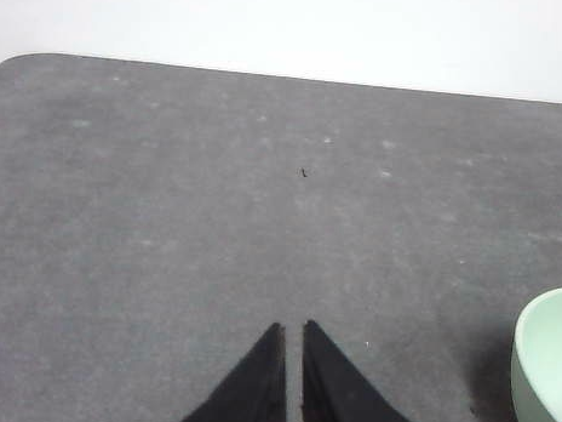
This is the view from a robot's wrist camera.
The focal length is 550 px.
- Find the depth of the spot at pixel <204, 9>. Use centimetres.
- Approx. 67.0 centimetres.
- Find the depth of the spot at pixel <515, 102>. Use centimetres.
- Approx. 72.4 centimetres.
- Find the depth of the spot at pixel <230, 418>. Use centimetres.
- Approx. 8.3 centimetres.
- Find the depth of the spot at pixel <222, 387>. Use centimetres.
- Approx. 9.4 centimetres.
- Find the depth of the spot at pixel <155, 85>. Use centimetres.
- Approx. 63.4 centimetres.
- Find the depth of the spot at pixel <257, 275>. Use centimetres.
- Approx. 35.1 centimetres.
